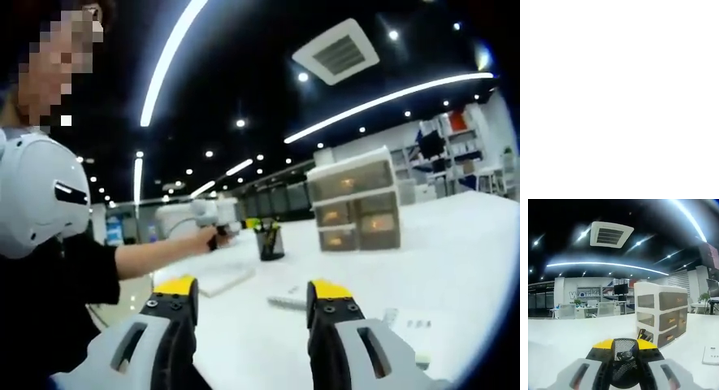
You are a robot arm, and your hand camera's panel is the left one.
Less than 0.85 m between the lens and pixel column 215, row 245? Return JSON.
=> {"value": true}
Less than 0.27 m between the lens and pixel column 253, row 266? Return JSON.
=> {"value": false}
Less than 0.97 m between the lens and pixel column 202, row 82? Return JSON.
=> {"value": false}
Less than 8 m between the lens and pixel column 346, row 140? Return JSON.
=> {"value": true}
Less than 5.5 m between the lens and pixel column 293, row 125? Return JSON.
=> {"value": true}
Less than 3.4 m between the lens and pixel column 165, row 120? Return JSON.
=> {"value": true}
